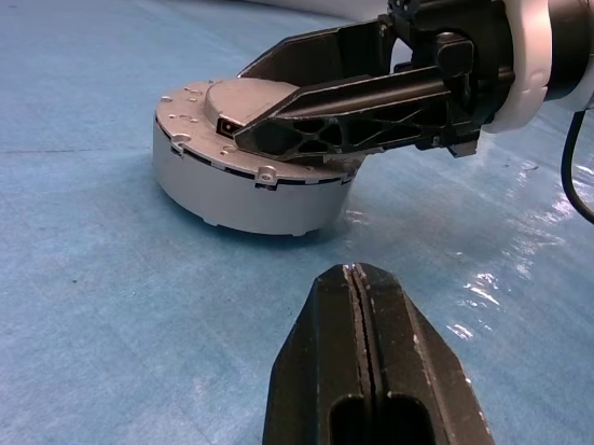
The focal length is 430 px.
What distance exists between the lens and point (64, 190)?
16.9cm

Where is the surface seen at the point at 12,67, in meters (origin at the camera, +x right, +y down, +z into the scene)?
(-0.161, -0.088, 0.243)

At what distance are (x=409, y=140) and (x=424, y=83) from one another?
0.063 ft

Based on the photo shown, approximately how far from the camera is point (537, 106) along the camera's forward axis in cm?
14.5

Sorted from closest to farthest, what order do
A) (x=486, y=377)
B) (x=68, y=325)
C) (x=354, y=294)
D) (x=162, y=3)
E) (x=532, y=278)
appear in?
(x=354, y=294)
(x=68, y=325)
(x=486, y=377)
(x=532, y=278)
(x=162, y=3)

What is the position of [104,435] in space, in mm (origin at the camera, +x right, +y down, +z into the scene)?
(-45, 51, 101)

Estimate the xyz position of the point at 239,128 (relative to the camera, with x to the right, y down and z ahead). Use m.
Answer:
(-0.021, -0.034, 0.155)

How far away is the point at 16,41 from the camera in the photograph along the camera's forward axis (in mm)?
272

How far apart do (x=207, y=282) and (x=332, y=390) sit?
0.095m

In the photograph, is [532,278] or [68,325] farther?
[532,278]

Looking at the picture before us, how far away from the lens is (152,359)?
12.0 centimetres

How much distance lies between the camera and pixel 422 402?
2.29 inches

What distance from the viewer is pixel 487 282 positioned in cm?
19.3

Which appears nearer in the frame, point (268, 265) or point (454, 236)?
point (268, 265)

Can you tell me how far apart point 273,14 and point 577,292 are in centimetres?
49.0

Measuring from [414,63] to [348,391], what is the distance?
0.123 meters

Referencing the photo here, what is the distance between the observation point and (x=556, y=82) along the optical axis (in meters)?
0.156

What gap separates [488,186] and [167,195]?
21.0 cm

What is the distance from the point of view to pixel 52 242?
0.146 metres

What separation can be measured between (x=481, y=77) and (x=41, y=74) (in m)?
0.236

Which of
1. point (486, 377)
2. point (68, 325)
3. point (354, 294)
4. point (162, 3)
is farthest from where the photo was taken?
point (162, 3)

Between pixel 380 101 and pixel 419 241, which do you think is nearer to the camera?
pixel 380 101

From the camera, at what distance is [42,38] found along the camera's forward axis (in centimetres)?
28.8
